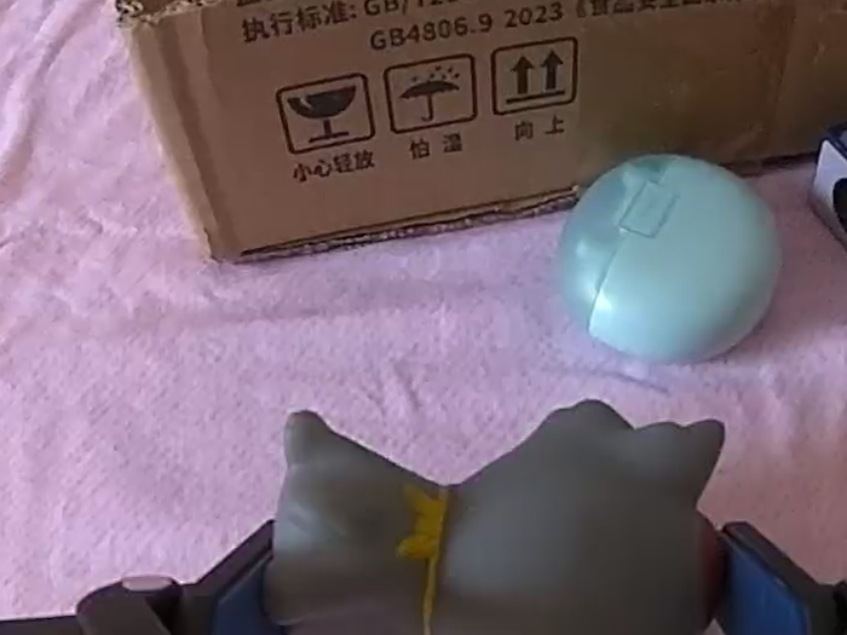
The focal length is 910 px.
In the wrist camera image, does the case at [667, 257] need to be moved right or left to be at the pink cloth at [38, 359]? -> Left
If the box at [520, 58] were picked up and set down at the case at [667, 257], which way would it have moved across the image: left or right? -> Right
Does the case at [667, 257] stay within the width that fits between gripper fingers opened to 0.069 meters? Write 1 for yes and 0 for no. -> 1
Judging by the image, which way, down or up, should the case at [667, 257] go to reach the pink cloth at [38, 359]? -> Down
